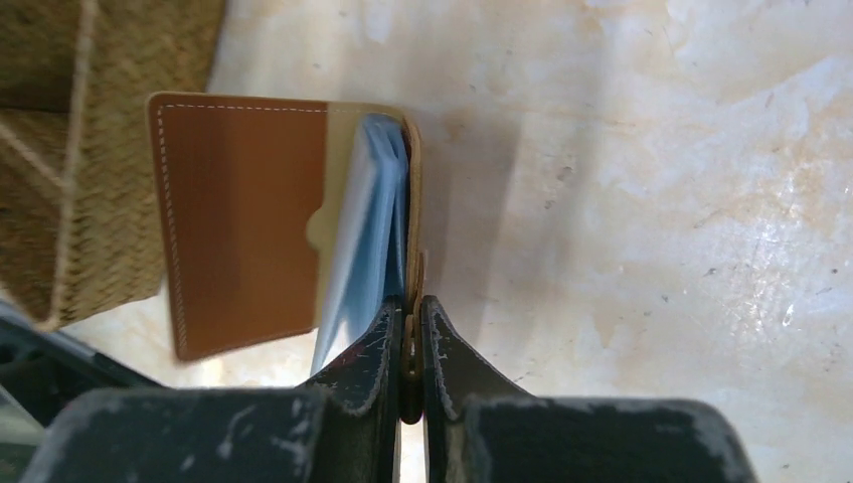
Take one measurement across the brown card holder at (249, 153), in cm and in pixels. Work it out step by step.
Physical size ≈ 9.1 cm
Opposite edges: (280, 100), (307, 330)
Size in the image = sqrt((307 - 280)^2 + (330 - 100)^2) = 232 px
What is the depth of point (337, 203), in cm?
16.5
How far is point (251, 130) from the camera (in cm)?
14.4
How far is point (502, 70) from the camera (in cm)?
16.8
